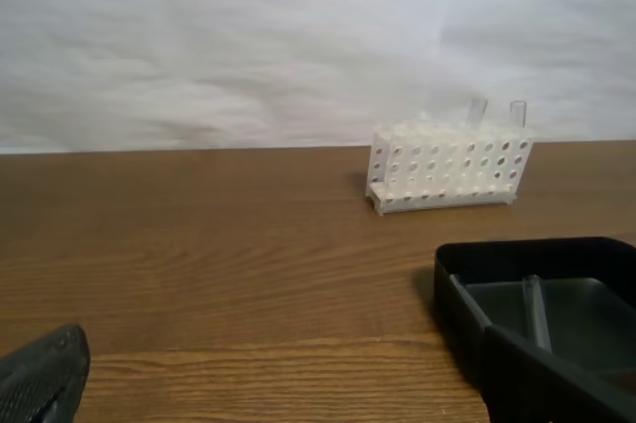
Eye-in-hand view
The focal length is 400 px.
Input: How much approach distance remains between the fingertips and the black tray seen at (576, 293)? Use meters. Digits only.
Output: 0.229
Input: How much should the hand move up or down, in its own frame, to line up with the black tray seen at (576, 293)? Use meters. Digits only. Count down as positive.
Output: 0.159
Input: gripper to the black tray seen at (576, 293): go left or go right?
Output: right
